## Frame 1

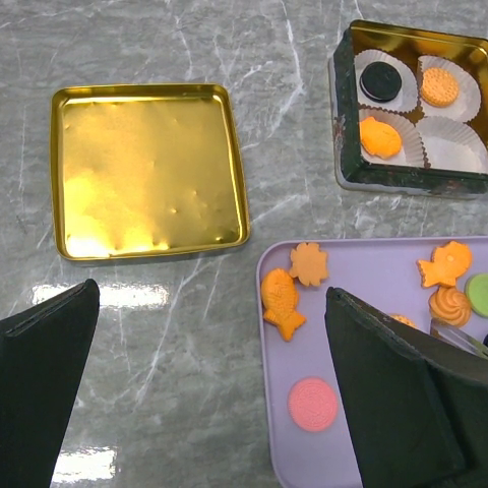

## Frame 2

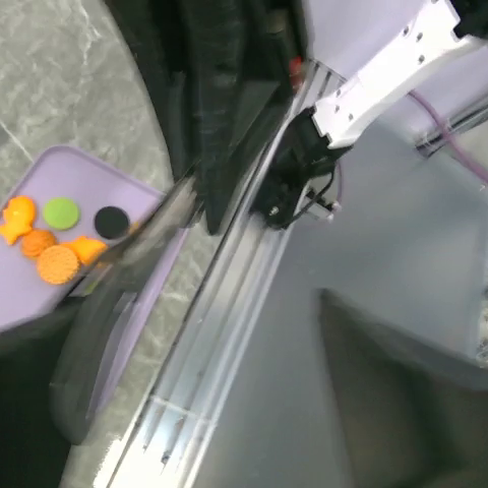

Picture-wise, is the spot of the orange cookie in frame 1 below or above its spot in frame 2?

above

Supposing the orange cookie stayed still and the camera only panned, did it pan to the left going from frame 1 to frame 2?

no

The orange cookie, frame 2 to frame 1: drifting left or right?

right

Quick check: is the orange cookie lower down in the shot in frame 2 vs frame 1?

yes

